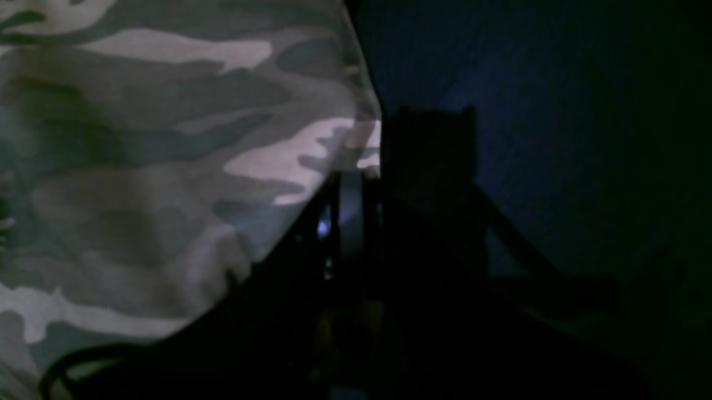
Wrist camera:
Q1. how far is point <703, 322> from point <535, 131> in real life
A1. 0.092 meters.

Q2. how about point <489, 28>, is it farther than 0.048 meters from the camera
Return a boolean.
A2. True

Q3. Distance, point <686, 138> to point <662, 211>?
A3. 0.029 meters.

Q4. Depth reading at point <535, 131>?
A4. 0.113 meters.

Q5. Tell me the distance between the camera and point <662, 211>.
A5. 0.110 meters.

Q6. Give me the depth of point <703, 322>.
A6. 0.108 meters.

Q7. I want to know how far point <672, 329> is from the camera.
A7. 0.109 meters.

